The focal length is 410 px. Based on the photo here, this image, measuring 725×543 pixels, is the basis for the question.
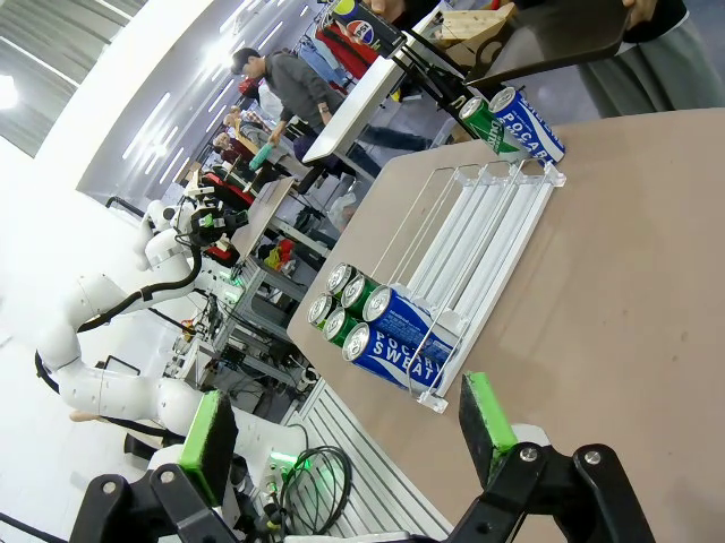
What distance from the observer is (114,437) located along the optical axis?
2.92 meters

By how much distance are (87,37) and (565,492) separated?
14.873 feet

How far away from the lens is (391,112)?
4650 millimetres

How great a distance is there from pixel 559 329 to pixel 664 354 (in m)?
0.14

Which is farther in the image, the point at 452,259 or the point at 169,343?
the point at 169,343

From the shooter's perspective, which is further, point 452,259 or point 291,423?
point 291,423

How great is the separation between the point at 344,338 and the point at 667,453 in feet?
1.37

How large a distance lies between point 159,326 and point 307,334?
204.2 centimetres

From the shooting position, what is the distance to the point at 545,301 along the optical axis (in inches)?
18.41

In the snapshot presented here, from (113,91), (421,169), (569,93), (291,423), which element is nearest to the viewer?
(421,169)

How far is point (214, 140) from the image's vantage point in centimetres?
454.9

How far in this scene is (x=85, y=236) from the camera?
3.25 meters

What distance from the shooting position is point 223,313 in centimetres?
259.0

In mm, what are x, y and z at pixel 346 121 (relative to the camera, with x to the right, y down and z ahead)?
(-91, -841, 2069)

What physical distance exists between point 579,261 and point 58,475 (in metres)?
3.74

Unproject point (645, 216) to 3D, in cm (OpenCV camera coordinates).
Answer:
(32.6, -7.4, 39.4)

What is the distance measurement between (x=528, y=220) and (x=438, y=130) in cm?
310.9

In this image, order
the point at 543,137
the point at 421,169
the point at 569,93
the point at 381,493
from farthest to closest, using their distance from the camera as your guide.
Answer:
the point at 569,93 > the point at 421,169 > the point at 381,493 > the point at 543,137

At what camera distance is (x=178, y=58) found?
3.53 metres

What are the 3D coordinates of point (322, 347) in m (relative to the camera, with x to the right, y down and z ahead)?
(-0.090, 0.149, 0.898)

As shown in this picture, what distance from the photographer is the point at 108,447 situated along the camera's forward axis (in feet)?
9.29

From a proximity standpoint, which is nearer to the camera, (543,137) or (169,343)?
(543,137)

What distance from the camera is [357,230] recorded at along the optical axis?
1.09 metres
